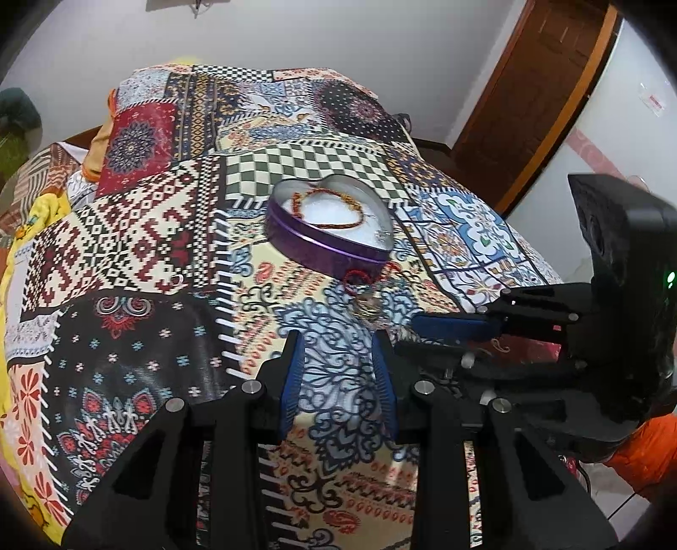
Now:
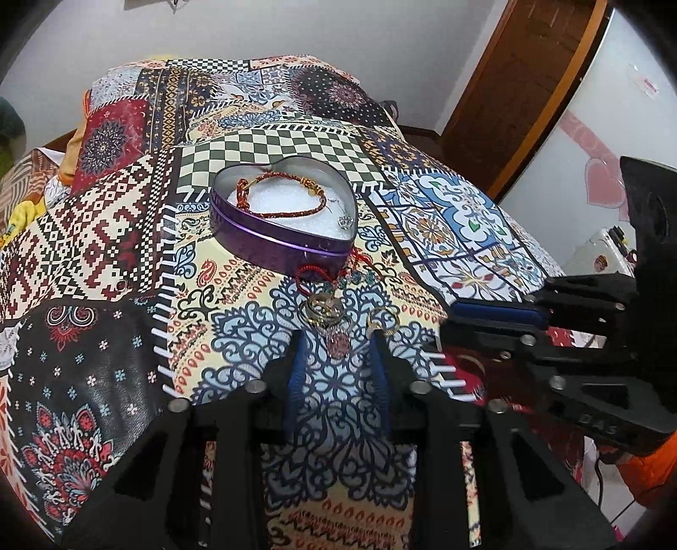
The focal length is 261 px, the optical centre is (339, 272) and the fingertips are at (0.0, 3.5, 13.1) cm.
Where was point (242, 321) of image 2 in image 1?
[301, 313]
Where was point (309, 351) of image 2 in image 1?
[358, 339]
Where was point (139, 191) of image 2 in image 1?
[187, 194]
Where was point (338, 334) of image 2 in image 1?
[380, 326]
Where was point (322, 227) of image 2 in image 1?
[363, 238]
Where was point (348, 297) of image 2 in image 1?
[385, 298]
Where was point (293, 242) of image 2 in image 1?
[343, 249]
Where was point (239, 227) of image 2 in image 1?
[297, 234]
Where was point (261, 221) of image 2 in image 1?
[316, 230]
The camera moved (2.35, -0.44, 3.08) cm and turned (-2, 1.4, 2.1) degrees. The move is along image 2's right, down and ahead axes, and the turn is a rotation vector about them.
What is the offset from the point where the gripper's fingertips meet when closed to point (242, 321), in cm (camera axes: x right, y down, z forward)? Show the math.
Match in image 1: (301, 313)
Lens distortion: too large to triangulate
Estimated depth: about 12.8 cm
Right of the camera: about -5.1 cm
Down from the camera: about 2.5 cm
From the fingertips = (right, down, depth) - fingertips = (-5.1, 2.5, 12.8) - (0.0, 3.5, 13.1) = (-5.1, -1.0, -0.3) cm
Would the fingertips close on that exact spot? no
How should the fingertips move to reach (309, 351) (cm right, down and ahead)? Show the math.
Match in image 1: (358, 339)
Lens distortion: small
Without the rotation = (358, 339) rotated by (2, -1.4, -2.1) degrees = (354, 329)
Disparity in x = 354 - 309 = 45 px
Pixels from centre = 354 - 339 = 15 px
Depth = (focal length * move right - pixels from centre * move ahead) / disparity = (261 * 2.35 - 15 * 3.08) / 45 = (613.35 - 46.2) / 45 = 567.15 / 45 = 12.6 cm
Right of the camera: about -1.5 cm
Down from the camera: about 4.0 cm
From the fingertips = (right, down, depth) - fingertips = (-1.5, 4.0, 12.6) - (0.0, 3.5, 13.1) = (-1.5, 0.5, -0.5) cm
Would the fingertips close on that exact spot? yes
